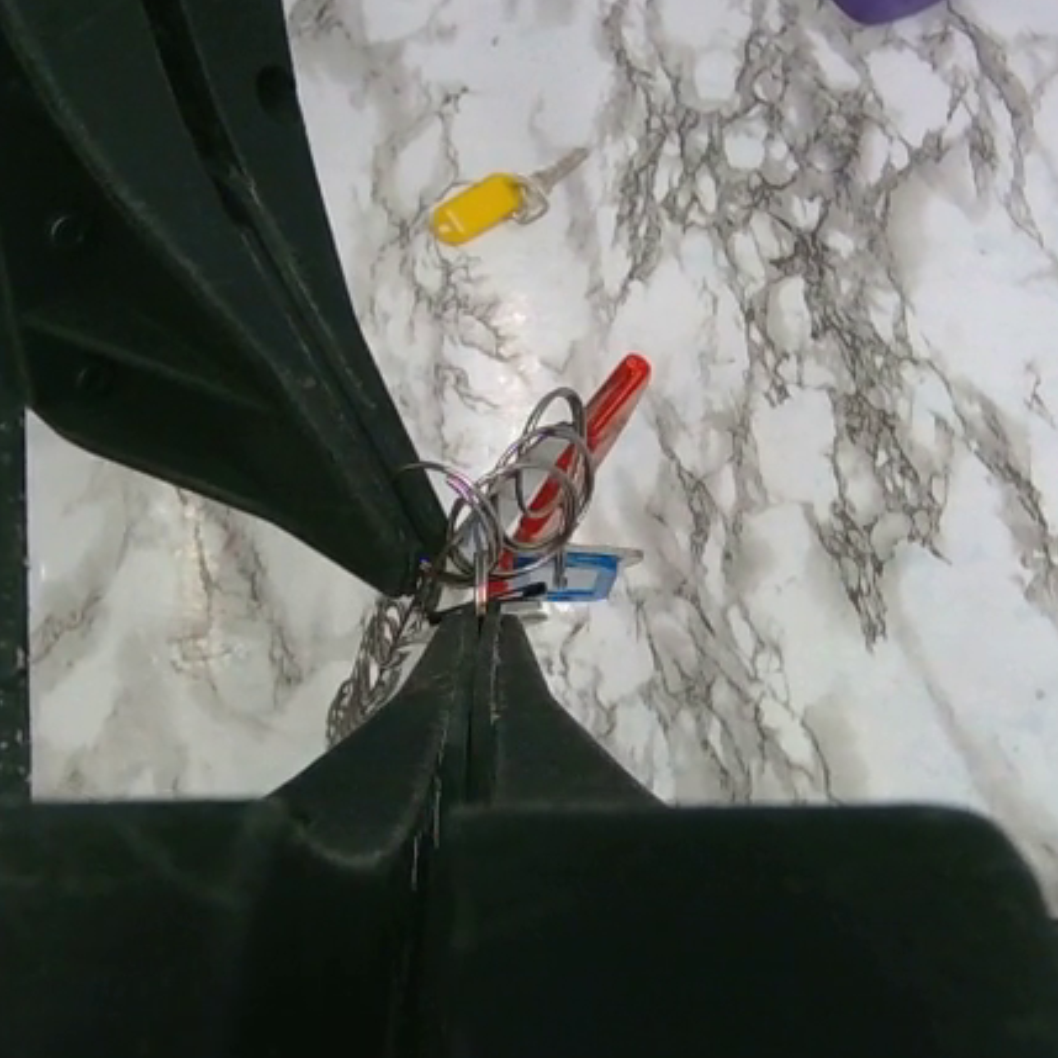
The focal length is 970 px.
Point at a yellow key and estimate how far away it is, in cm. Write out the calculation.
Location: (494, 200)
Edge pixels: (433, 231), (521, 187)
Size in the image = √((521 − 433)² + (231 − 187)²) = 98 px
Actual size ≈ 4.9 cm
Depth = focal length × actual size / size in the image = 970 × 4.9 / 98 = 48.5 cm
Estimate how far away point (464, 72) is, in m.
0.49
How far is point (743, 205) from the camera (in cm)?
48.6
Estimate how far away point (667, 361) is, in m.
0.47
